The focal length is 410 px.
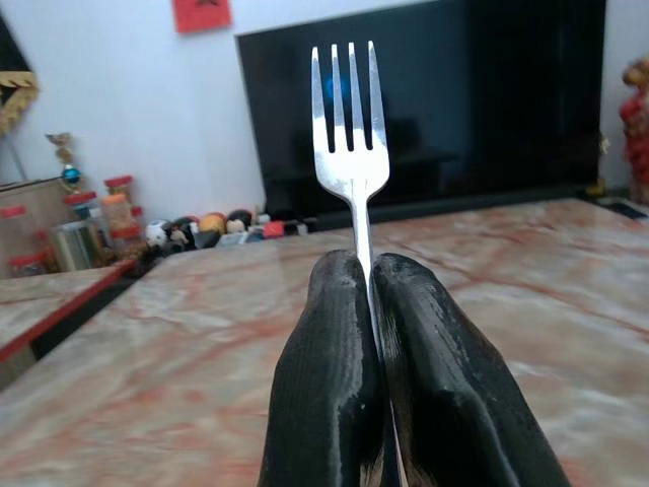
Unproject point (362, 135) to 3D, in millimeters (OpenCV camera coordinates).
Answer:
(11, -32, 127)

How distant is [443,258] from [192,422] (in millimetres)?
432

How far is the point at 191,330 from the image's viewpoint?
0.54 m

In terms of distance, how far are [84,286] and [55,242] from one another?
2.136 ft

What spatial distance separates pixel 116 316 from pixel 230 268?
8.94 inches

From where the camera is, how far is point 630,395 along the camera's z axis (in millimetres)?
314

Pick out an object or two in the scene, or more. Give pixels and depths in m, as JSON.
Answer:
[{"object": "silver fork", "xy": [357, 122], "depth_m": 0.129}]

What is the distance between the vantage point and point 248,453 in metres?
0.32

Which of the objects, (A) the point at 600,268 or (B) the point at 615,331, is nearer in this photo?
(B) the point at 615,331

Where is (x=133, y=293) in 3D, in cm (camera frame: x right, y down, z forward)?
(-34.7, 9.5, 73.8)

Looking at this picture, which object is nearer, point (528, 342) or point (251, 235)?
point (528, 342)

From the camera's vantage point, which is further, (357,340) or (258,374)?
(258,374)

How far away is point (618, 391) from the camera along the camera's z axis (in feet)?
1.05

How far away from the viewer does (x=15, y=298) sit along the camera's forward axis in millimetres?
817

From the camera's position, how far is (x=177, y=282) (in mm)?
768

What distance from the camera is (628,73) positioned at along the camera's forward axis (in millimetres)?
1238

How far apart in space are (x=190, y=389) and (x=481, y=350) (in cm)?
40.9

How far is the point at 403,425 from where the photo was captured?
2.72 inches
